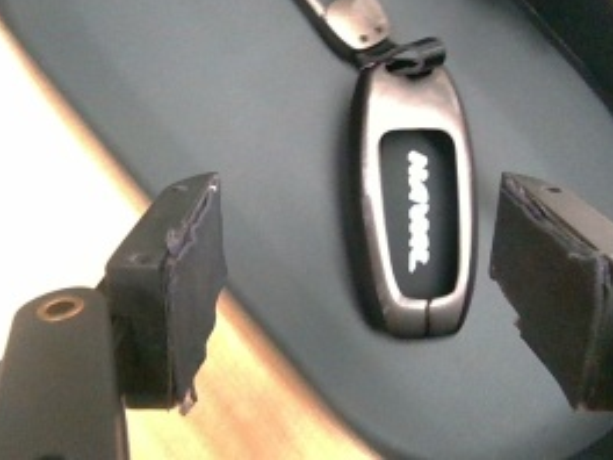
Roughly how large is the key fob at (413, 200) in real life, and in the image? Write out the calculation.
Actual size ~ 8.4 cm
Edge pixels: (406, 76), (422, 336)
Apparent size = sqrt((422 - 406)**2 + (336 - 76)**2) = 260 px
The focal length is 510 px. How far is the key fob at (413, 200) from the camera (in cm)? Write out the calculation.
Distance from the camera = focal length * actual size / apparent size = 510 * 8.4 / 260 = 16.5 cm
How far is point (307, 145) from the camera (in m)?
0.175
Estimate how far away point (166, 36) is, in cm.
17.5
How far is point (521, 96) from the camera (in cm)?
18.9
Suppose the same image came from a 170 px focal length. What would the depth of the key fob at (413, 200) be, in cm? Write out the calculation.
Distance from the camera = focal length * actual size / apparent size = 170 * 8.4 / 260 = 5.5 cm
